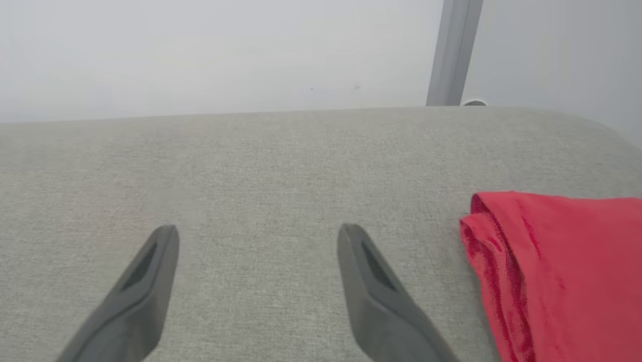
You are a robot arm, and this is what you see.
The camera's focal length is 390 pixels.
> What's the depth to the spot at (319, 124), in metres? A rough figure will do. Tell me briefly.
Estimated at 0.38 m.
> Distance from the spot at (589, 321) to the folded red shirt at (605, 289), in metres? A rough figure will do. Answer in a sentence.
They're about 0.02 m apart.
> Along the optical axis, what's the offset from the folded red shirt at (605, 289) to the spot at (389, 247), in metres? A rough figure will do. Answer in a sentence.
It's 0.05 m farther away.
